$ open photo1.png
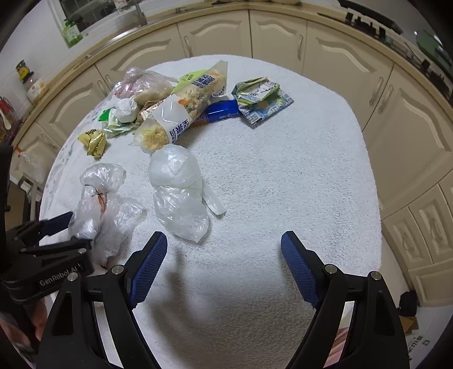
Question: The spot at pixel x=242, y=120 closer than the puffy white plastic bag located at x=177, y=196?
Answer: No.

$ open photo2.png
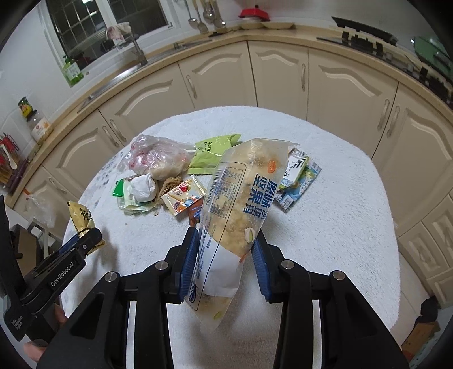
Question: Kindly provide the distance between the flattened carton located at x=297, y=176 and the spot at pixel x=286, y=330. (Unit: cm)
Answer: 15.7

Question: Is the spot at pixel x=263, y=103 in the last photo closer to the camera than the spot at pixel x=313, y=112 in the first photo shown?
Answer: No.

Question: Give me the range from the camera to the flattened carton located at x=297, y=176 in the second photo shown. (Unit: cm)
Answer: 17.4

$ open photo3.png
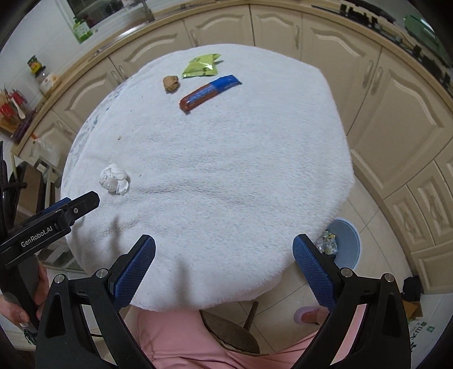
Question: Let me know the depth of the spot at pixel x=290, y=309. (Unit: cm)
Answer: 63.5

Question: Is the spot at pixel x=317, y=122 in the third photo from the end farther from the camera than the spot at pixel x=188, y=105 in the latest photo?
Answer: No.

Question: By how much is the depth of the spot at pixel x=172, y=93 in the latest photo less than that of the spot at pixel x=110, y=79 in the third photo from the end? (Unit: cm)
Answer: 33.9

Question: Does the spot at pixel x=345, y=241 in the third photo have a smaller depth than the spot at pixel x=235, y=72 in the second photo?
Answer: Yes.

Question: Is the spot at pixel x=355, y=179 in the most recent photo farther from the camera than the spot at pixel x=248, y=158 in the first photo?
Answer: Yes.

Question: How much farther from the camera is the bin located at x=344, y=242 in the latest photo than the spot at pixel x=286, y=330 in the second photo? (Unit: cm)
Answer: 54.0

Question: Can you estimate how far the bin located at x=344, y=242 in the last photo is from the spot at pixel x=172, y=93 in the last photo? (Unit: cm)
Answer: 78.6

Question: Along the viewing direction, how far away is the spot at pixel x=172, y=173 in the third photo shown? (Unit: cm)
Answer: 20.0

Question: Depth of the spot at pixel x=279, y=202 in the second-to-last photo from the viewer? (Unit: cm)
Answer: 17.9

